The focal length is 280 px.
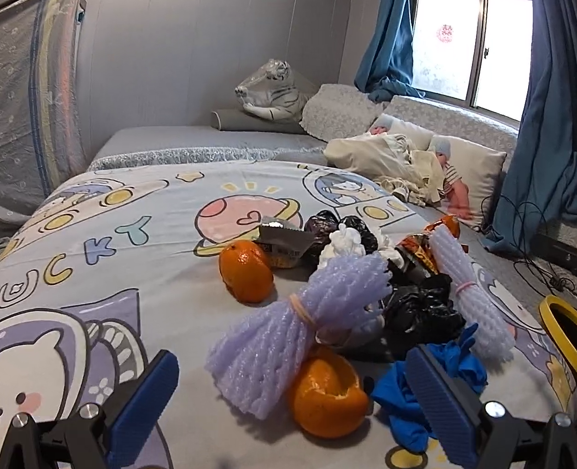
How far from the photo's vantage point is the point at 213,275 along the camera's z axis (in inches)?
10.44

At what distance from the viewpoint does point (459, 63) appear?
57.89 inches

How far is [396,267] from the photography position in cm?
26.9

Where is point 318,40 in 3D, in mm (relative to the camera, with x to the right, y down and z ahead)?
(265, -1802, 2160)

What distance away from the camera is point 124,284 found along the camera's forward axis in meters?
0.232

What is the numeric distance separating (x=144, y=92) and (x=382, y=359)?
7.633 feet

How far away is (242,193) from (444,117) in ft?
4.475

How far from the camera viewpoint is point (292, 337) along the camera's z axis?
14.9 centimetres

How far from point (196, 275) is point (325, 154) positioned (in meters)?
1.083

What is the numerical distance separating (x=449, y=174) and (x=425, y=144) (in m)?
0.254

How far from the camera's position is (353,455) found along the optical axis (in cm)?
12.4

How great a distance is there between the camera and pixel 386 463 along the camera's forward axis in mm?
117

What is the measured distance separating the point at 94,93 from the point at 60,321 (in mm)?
2226

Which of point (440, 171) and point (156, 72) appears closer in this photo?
point (440, 171)

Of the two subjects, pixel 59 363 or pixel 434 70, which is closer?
pixel 59 363

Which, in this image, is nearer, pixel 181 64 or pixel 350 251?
pixel 350 251

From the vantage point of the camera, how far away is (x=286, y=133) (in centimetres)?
211.4

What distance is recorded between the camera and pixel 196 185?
18.40 inches

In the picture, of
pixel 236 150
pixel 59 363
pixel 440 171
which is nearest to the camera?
pixel 59 363

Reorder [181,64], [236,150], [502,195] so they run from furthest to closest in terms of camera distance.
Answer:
[181,64], [236,150], [502,195]

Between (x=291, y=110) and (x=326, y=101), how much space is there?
0.293m

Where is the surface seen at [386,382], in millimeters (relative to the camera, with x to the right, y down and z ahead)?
(60, 88, 147)

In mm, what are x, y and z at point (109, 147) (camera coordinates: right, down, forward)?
(-972, -508, 1282)
